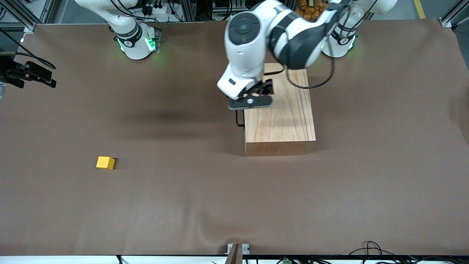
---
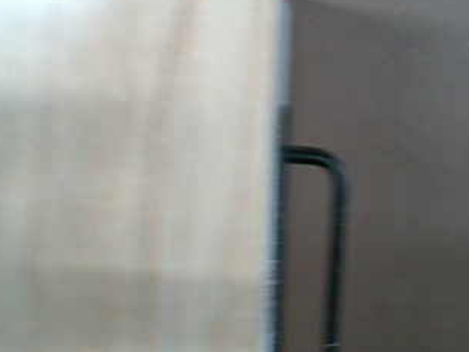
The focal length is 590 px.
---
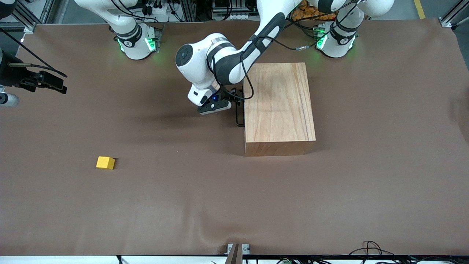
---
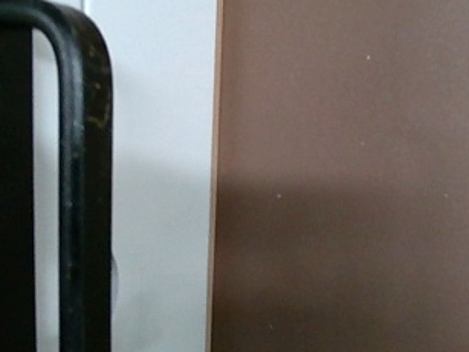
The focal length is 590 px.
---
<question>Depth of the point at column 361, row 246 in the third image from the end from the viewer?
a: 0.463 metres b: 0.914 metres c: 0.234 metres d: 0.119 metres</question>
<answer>a</answer>
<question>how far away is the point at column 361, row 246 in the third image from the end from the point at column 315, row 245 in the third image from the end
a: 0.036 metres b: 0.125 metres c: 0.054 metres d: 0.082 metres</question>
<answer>a</answer>
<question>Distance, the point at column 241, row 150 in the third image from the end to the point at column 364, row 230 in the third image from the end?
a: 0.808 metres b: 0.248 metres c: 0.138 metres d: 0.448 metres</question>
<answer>b</answer>
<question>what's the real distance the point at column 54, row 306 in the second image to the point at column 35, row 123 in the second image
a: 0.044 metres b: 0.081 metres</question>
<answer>b</answer>
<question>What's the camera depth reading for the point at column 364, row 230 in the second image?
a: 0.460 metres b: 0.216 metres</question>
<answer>a</answer>
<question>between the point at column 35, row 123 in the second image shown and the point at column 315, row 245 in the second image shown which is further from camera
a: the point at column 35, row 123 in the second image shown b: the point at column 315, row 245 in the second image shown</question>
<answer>b</answer>
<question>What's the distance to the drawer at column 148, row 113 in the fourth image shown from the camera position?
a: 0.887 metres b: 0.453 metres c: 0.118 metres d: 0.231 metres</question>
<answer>d</answer>
